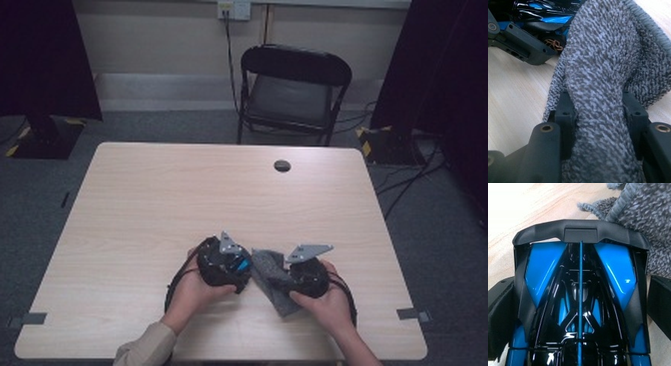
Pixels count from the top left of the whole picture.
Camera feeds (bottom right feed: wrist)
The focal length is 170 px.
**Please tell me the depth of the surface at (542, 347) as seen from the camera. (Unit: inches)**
2.7 in.

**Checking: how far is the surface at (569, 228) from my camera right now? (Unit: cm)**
7.8 cm.

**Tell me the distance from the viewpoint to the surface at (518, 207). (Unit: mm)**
134 mm.

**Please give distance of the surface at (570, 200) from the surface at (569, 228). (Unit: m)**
0.075 m.

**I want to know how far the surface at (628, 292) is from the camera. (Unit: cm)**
7.5 cm.

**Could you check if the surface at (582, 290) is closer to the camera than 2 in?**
Nope.

